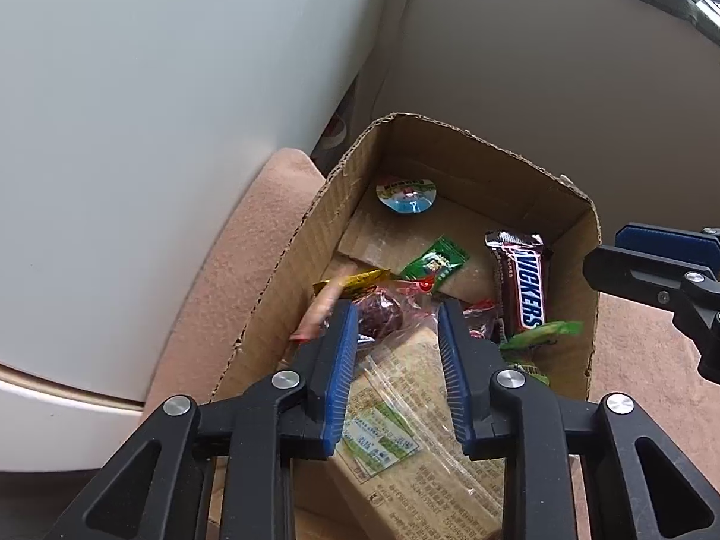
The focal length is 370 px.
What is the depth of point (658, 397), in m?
0.227
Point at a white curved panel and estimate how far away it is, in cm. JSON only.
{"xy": [108, 59], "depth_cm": 9.3}
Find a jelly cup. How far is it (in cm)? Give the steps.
Pixel: (406, 196)
Endpoints: (377, 197), (435, 197)
Apparent size = 435 - 377 = 58 px
Physical size: about 4.0 cm
Distance from the camera = focal length * physical size / apparent size = 370 * 4.0 / 58 = 25.5 cm
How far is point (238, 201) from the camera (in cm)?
26.8
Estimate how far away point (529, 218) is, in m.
0.269
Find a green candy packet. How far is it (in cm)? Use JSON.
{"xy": [435, 261], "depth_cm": 24.3}
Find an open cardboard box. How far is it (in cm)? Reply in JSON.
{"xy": [286, 273], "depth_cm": 17.6}
